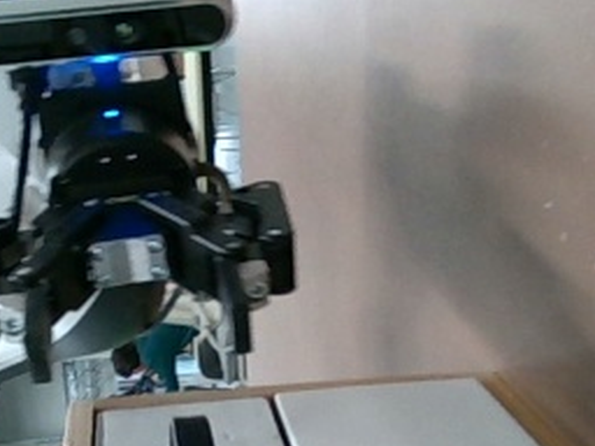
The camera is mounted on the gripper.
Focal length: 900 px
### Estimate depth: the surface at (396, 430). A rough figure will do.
Roughly 15 inches from the viewpoint.

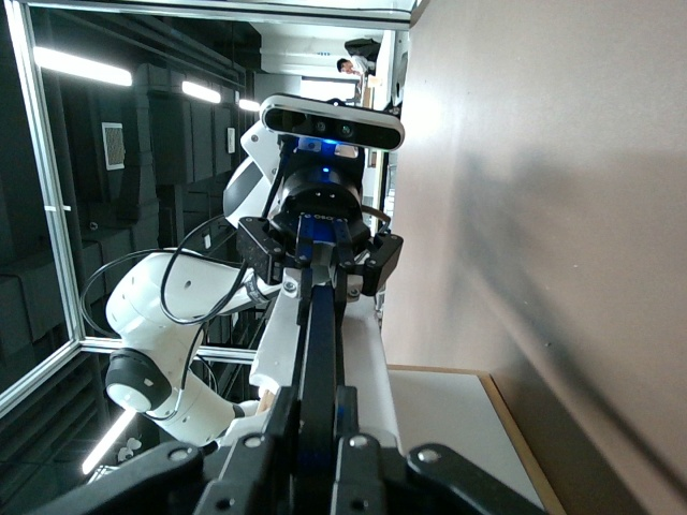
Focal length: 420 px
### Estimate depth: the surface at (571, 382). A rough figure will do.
Roughly 10 inches from the viewpoint.

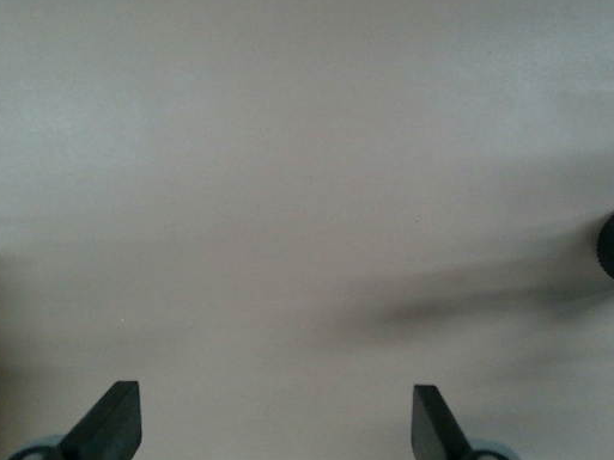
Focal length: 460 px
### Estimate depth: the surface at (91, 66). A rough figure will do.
Roughly 20 inches from the viewpoint.

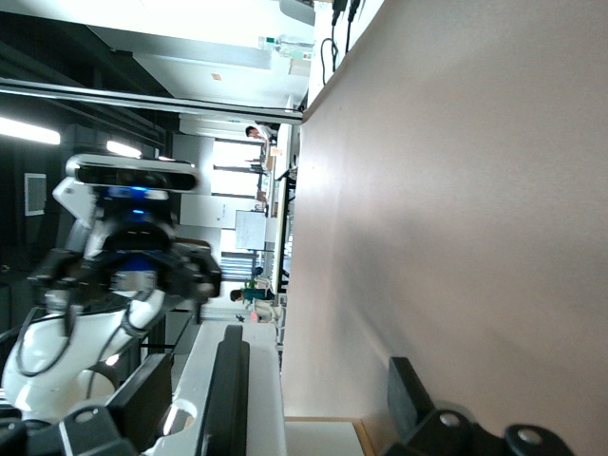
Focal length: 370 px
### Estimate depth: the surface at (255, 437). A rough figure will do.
Roughly 6 inches from the viewpoint.

